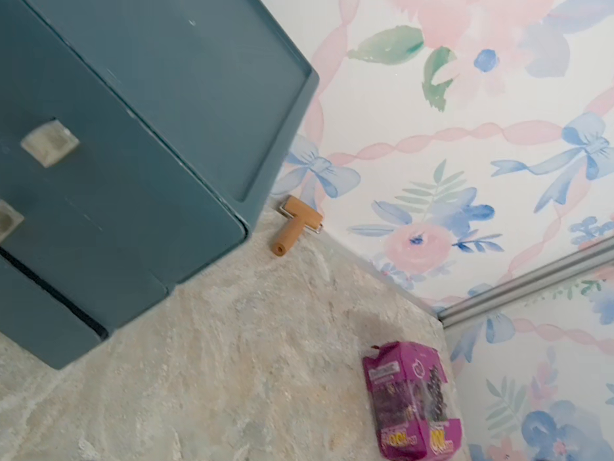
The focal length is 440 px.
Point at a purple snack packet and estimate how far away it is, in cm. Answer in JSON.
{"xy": [416, 433], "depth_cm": 57.2}
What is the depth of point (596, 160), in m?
0.688
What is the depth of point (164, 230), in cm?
23.5
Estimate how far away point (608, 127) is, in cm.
64.4
